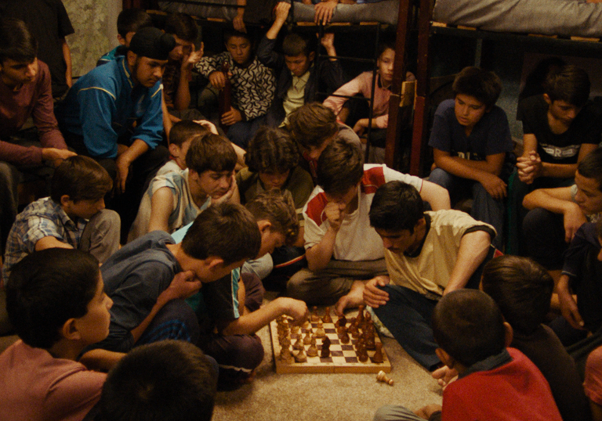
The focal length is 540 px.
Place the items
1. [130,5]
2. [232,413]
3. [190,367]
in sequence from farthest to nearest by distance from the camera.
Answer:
[130,5] > [232,413] > [190,367]

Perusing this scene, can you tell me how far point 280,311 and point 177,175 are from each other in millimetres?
1050

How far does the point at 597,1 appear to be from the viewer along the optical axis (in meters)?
3.54

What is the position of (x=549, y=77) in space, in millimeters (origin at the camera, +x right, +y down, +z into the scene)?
(1555, -838, 3414)

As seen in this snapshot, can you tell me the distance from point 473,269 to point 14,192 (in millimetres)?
2560

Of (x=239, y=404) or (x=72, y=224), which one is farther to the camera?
(x=72, y=224)

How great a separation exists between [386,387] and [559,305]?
1093 millimetres

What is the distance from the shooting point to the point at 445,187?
372 centimetres

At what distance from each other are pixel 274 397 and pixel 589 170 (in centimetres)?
190

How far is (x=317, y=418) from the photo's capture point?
226 centimetres

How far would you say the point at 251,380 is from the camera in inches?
97.6

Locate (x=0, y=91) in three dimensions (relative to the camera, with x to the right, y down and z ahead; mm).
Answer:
(-1789, -707, 3242)

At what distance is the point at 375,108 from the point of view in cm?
458

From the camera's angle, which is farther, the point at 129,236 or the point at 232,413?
the point at 129,236

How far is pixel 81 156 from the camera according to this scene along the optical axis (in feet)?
9.18

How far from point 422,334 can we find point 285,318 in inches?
28.3

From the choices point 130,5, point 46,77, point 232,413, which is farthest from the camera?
point 130,5

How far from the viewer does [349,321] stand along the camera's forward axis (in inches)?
120

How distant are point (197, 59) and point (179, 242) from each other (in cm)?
286

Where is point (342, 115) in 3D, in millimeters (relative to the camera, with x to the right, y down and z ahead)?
(358, -814, 4656)

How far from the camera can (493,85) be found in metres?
3.50

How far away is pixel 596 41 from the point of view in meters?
3.29
